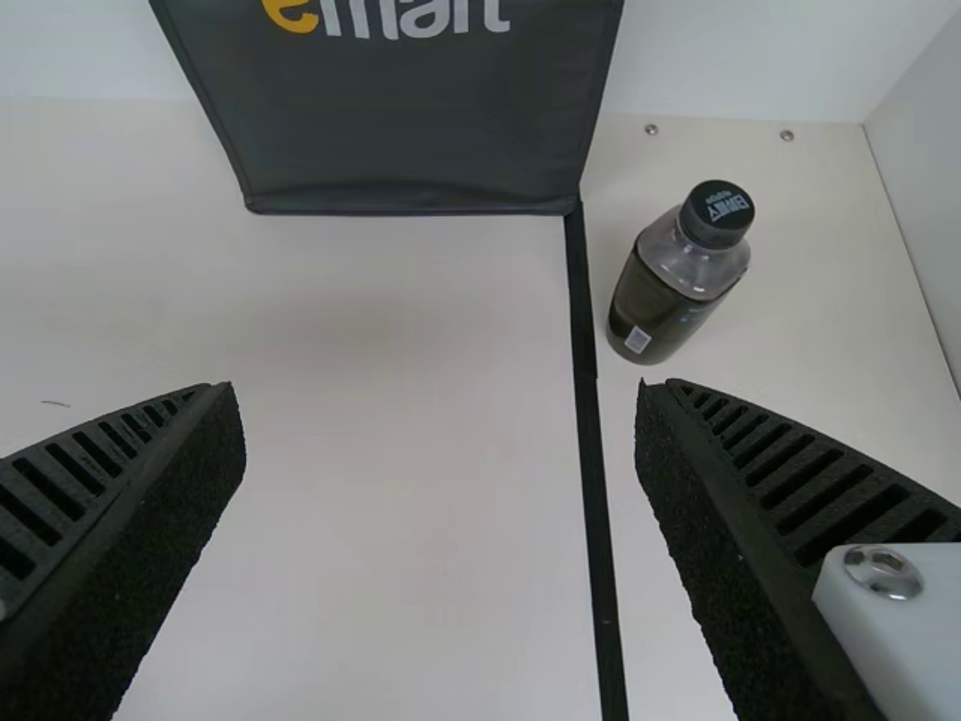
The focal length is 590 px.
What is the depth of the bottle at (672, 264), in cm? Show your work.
Actual size ≈ 6.8 cm
Endpoints: (638, 235), (718, 303)
Size in the image = sqrt((718 - 638)^2 + (303 - 235)^2) = 105 px
Distance from the camera = focal length * actual size / size in the image = 590 * 6.8 / 105 = 38.2 cm
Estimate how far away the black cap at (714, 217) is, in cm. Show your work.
Actual size ≈ 4.1 cm
Endpoints: (698, 244), (735, 184)
Size in the image = sqrt((735 - 698)^2 + (244 - 184)^2) = 70 px
Distance from the camera = focal length * actual size / size in the image = 590 * 4.1 / 70 = 34.6 cm
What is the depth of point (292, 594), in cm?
39.6
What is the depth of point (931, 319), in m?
0.513
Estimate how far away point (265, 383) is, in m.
0.459
